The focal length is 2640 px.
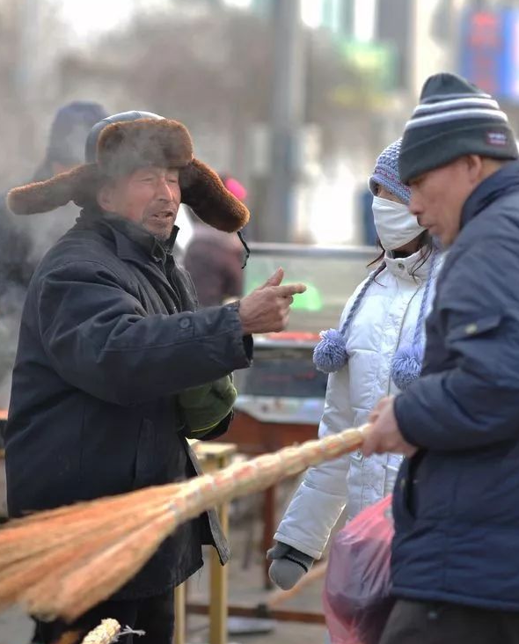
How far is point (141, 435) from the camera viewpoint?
20.2ft

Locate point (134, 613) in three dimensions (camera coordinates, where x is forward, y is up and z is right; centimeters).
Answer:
(633, -70, -30)

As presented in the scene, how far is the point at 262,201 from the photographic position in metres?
48.6

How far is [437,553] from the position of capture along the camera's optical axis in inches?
196

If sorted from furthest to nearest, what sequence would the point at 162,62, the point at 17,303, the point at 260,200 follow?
the point at 260,200, the point at 162,62, the point at 17,303

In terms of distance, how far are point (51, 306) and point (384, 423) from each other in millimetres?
1346

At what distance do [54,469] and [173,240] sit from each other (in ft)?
2.66

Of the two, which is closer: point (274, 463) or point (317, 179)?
point (274, 463)

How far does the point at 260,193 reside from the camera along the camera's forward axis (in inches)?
1934

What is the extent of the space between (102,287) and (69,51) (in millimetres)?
30039

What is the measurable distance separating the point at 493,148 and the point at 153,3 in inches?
1428

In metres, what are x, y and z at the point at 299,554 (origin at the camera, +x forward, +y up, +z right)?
(6.89, -0.61, 0.10)

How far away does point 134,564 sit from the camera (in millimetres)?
4699

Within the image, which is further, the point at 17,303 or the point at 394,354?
the point at 17,303

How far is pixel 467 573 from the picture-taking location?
4.91m

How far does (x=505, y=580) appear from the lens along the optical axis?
4.87 meters

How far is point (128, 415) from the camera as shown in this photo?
6.15 m

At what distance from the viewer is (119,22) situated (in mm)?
38960

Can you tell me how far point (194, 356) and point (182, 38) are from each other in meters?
36.1

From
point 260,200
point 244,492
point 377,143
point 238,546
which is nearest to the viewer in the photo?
point 244,492

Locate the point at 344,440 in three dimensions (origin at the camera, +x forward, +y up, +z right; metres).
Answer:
(5.09, -0.23, 0.16)

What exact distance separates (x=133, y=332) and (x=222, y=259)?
7.61 metres

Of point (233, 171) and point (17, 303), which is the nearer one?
point (17, 303)
